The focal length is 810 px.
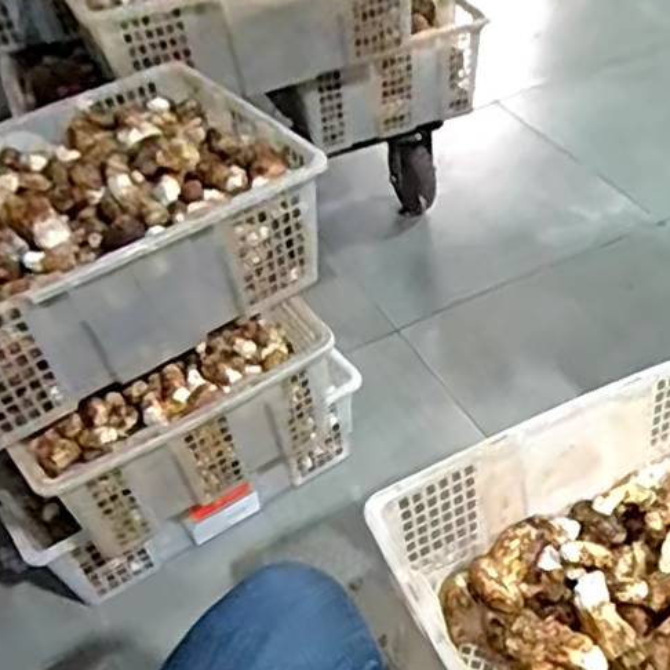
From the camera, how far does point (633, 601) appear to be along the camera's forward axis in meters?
0.752

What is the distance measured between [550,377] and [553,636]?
52.4 cm

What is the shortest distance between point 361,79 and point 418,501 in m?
0.707

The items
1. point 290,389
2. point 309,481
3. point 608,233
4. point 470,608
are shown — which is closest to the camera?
point 470,608

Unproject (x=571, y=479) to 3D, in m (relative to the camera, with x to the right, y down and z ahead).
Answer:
(0.257, 0.157, 0.854)

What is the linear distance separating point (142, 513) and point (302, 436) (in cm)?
20.4

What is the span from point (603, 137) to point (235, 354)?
3.382 feet

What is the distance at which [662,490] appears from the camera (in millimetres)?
827

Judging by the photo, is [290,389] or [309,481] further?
[309,481]

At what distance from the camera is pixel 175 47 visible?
106.9 cm

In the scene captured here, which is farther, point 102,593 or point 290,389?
point 102,593

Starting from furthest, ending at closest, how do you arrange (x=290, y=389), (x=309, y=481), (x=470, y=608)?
(x=309, y=481), (x=290, y=389), (x=470, y=608)

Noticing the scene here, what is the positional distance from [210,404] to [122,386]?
0.397 ft

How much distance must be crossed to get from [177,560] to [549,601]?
0.535m

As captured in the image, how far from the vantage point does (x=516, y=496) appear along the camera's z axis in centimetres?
81.4

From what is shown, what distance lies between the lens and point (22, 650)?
1.065 m

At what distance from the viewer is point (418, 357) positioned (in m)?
1.286

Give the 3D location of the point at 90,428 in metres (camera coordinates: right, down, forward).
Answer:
(-0.267, 0.105, 0.923)

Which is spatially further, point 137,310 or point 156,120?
point 156,120

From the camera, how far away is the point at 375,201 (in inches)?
60.45

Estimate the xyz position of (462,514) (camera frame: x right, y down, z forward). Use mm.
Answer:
(131, 186, 817)

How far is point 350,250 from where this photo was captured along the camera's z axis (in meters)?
1.523

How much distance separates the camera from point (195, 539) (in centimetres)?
108.8
